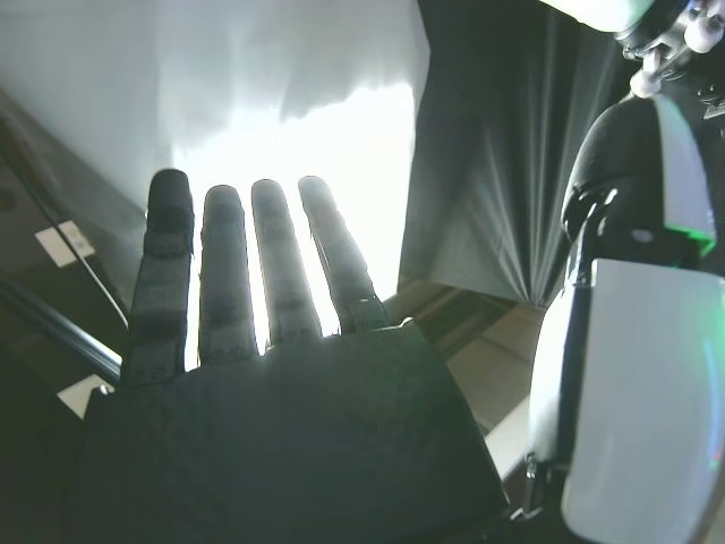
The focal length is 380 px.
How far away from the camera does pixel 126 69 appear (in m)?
0.343

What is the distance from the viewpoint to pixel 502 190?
68.5cm

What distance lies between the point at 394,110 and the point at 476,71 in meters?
0.159

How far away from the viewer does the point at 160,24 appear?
1.124 feet

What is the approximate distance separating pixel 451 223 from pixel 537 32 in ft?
1.080

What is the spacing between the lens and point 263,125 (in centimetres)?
44.8

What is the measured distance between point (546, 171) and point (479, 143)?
12.4 centimetres

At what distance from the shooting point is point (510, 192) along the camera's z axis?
26.64 inches

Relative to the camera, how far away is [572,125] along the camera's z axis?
1.904 feet

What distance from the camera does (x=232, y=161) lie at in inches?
17.52

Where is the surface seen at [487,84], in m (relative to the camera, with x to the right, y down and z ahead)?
(0.184, -0.349, 0.607)

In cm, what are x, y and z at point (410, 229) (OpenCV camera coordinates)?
(6.9, -13.2, 71.7)

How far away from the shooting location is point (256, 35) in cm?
39.8

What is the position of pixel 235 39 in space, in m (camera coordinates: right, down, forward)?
(-0.146, -0.272, 0.387)

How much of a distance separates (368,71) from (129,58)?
28.6cm

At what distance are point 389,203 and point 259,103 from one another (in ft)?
0.894

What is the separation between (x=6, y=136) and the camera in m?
0.315

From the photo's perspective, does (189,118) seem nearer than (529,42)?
Yes

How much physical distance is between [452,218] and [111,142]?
1.823 ft

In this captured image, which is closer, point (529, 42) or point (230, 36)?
point (230, 36)

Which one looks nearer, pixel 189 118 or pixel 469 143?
pixel 189 118
